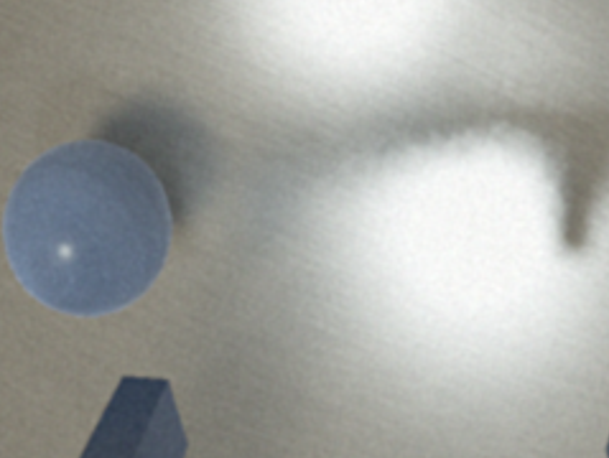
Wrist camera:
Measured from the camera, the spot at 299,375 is 0.178 metres away.
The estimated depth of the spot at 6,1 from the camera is 0.139 metres.
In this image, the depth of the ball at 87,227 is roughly 0.120 metres.
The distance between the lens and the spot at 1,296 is 0.185 metres.
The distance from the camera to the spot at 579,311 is 0.154 metres.
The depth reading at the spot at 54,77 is 0.147 metres.
